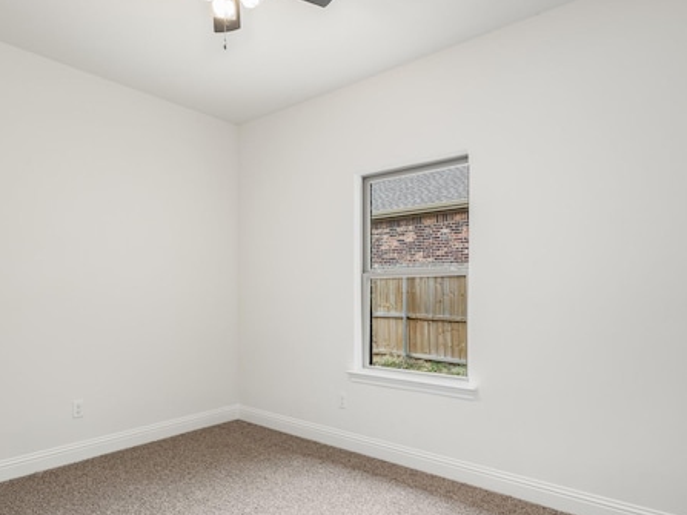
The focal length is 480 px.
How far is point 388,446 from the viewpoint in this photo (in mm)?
3207

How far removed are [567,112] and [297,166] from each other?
2.03 metres

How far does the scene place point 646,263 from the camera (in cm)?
232

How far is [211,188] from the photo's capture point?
417 centimetres

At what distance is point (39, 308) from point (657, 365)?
353 centimetres

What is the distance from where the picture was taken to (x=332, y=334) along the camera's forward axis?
3.61 meters

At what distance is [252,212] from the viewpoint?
167 inches

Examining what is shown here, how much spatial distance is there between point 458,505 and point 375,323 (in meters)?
1.39

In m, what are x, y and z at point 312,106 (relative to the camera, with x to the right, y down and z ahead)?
(-0.25, -1.19, 3.85)

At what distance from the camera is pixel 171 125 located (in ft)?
12.8

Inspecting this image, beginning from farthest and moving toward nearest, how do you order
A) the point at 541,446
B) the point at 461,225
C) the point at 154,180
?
the point at 154,180
the point at 461,225
the point at 541,446

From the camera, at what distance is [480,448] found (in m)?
2.80

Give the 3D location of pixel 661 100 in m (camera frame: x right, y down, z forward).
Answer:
(1.49, -0.73, 2.33)

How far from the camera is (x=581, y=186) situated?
8.32 feet

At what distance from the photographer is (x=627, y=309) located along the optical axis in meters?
2.36

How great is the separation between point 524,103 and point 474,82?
1.20 feet

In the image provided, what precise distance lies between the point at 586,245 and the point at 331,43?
74.4 inches

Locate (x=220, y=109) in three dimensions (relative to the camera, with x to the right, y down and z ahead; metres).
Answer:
(-1.04, -1.23, 4.05)

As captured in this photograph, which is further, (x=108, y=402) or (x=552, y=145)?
(x=108, y=402)

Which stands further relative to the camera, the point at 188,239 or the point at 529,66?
the point at 188,239

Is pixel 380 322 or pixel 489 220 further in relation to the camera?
pixel 380 322

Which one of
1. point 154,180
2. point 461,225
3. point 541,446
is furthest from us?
point 154,180

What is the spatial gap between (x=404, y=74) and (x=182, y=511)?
117 inches
